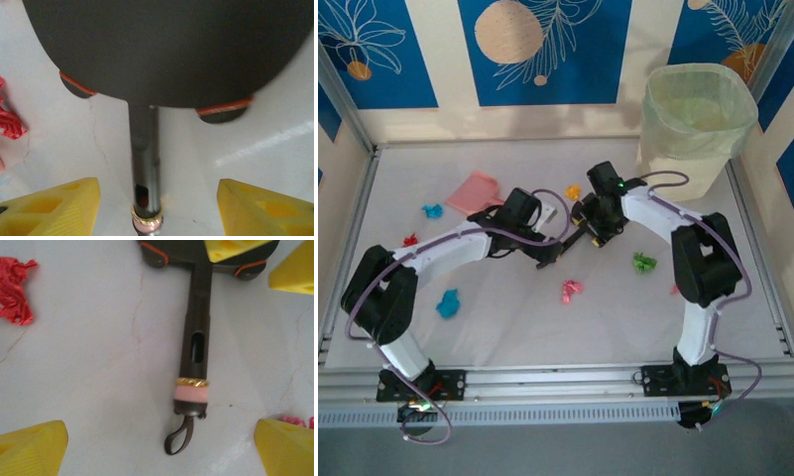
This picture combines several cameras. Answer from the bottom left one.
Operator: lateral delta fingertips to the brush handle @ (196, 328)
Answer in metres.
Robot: Maybe 0.031 m right.
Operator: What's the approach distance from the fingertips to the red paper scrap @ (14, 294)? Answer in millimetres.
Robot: That'd be 108 mm.
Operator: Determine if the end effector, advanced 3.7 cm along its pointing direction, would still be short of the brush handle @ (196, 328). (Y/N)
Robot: Y
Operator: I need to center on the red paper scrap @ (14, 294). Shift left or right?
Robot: Going by the photo, left.
